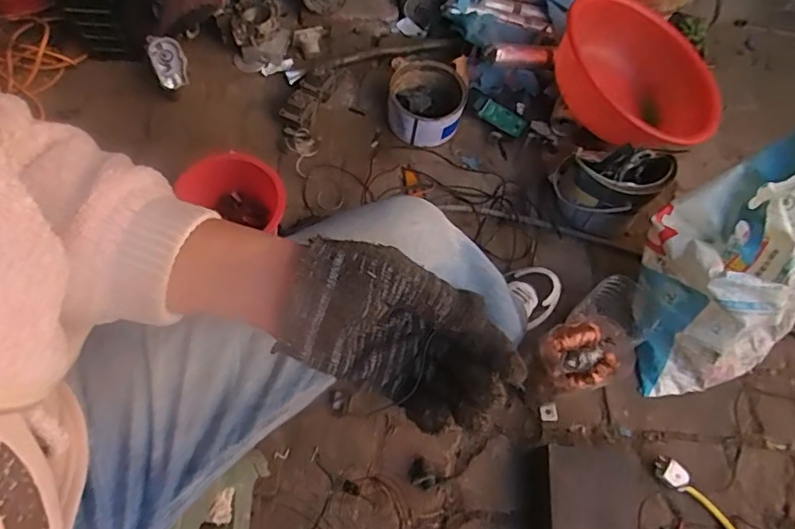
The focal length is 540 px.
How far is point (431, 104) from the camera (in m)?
1.062
